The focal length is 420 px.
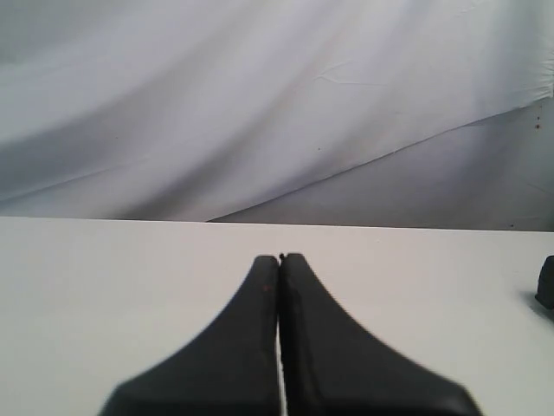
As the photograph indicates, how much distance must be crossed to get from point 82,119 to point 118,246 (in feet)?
1.112

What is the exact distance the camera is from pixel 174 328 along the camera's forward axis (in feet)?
1.492

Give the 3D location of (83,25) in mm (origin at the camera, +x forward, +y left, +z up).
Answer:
(771, 344, 292)

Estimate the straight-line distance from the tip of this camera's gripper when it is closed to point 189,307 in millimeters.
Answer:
399

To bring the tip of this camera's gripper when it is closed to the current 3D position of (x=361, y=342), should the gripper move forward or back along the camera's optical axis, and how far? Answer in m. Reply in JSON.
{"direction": "back", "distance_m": 0.047}

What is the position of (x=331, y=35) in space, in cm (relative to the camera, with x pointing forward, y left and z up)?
(83.4, -11.0, 29.9)

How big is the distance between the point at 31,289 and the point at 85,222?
19.1 cm

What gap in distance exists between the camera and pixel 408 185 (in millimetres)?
996

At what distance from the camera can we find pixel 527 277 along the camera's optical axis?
59.2 cm

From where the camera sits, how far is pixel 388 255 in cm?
63.3

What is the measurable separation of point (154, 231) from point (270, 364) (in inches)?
24.92

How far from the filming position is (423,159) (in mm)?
967

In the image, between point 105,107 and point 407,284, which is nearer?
point 407,284

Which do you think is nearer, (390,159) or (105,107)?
(105,107)

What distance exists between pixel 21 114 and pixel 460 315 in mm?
816

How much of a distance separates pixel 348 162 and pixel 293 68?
0.244 metres

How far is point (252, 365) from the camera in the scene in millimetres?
63

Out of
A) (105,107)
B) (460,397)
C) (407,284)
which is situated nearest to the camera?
(460,397)

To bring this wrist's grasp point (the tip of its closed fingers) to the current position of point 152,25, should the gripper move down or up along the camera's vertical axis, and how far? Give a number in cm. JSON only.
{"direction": "up", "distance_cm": 33.0}

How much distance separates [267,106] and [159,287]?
46.8cm

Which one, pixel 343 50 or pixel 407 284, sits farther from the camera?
pixel 343 50

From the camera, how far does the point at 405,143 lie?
3.098 ft

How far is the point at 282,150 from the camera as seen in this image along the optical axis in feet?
3.006

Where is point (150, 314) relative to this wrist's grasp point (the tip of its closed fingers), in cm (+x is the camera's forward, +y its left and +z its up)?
(35.7, 14.1, -10.7)

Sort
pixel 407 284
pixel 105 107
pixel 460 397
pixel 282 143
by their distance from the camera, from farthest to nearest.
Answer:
1. pixel 282 143
2. pixel 105 107
3. pixel 407 284
4. pixel 460 397

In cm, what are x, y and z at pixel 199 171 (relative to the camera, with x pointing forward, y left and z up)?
(90.9, 16.2, 3.8)

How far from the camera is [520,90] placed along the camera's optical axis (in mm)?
909
